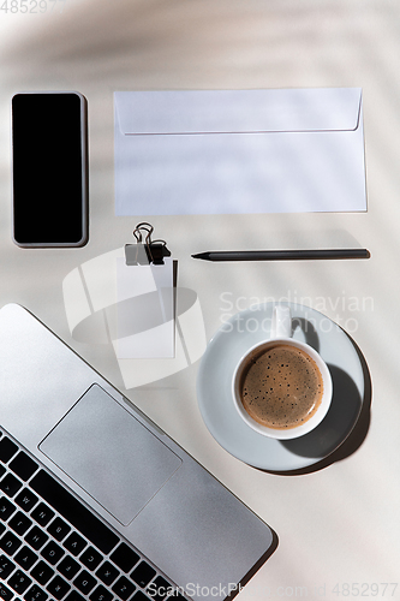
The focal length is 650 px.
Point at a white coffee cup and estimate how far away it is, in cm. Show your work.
Location: (266, 345)
Endpoints: (275, 305), (290, 438)
Apparent span = √((290 - 275)² + (438 - 305)²) = 134 px
Real span ≈ 11.0 cm
Depth = focal length · real span / apparent span = 650 · 11.0 / 134 = 53.4 cm
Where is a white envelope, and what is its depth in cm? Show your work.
Location: (239, 150)
Endpoints: (117, 153), (362, 150)
Apparent span = √((362 - 117)² + (153 - 150)²) = 245 px
Real span ≈ 21.8 cm
Depth = focal length · real span / apparent span = 650 · 21.8 / 245 = 57.8 cm
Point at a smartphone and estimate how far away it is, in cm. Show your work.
Location: (49, 168)
Endpoints: (49, 91), (51, 245)
Apparent span = √((51 - 49)² + (245 - 91)²) = 154 px
Real span ≈ 13.6 cm
Depth = focal length · real span / apparent span = 650 · 13.6 / 154 = 57.4 cm
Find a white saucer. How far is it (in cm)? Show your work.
Location: (228, 414)
Endpoints: (197, 393), (363, 385)
Apparent span = √((363 - 197)² + (393 - 385)²) = 166 px
Real span ≈ 14.4 cm
Depth = focal length · real span / apparent span = 650 · 14.4 / 166 = 56.4 cm
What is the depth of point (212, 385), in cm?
57.0
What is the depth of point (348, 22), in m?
0.581
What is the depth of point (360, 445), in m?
0.577
